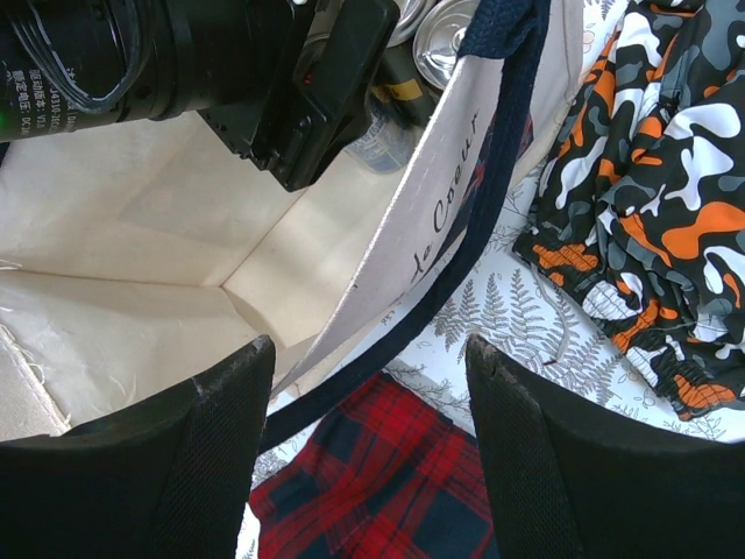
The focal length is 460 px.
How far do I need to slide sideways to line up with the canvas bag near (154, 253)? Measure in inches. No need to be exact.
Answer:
6 inches left
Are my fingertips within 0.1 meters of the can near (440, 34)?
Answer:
no
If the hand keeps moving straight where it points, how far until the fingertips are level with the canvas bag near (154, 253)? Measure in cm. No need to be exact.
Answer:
15 centimeters
